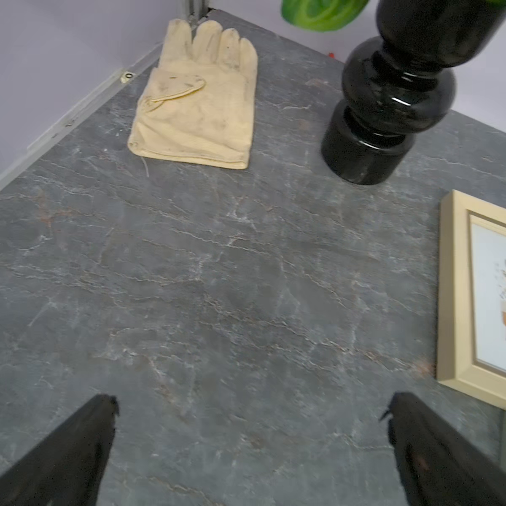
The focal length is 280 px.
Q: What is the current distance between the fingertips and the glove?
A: 335 millimetres
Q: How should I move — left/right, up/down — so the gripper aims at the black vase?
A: 130 millimetres to the right and 85 millimetres up
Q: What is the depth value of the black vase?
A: 241 millimetres
